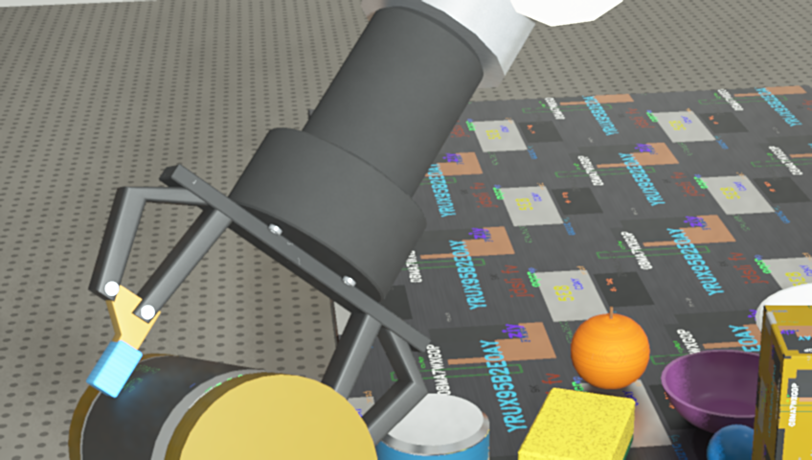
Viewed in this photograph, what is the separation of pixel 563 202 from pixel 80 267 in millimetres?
1842

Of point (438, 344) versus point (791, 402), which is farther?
point (438, 344)

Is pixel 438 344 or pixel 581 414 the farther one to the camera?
pixel 438 344

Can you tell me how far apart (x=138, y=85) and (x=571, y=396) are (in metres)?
3.379

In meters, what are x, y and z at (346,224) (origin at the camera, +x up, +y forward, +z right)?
(0.002, 0.553, -0.021)

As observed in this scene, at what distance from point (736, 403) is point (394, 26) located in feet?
2.428

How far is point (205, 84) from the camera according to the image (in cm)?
441.7

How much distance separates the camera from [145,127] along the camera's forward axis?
4090 millimetres

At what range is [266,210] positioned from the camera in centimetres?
55.4

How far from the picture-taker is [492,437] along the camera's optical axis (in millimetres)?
1211

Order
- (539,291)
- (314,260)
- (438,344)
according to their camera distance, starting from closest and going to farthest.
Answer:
1. (314,260)
2. (438,344)
3. (539,291)

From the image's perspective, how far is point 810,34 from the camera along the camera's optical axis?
4.760 metres

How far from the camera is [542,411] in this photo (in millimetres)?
1176

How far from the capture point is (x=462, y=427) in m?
1.007

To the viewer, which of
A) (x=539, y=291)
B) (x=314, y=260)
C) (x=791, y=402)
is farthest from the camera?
(x=539, y=291)

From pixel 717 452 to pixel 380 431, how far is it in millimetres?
594

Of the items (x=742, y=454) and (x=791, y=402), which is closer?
(x=791, y=402)

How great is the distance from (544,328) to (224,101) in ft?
9.825

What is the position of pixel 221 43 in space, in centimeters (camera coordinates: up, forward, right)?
(56.1, 479.0, -55.5)

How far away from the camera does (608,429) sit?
115.0cm

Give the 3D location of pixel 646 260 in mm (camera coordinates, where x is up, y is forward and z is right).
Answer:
(-29, 1509, 229)

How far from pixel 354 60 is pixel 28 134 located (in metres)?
3.603

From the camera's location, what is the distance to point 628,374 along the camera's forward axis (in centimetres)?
125.1
